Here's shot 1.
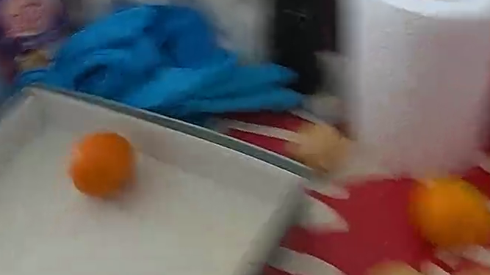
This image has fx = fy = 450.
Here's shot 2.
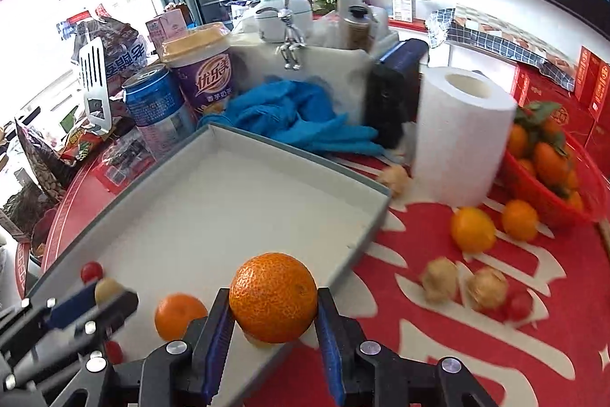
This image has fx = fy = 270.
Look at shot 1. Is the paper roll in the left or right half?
right

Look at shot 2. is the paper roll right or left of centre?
right

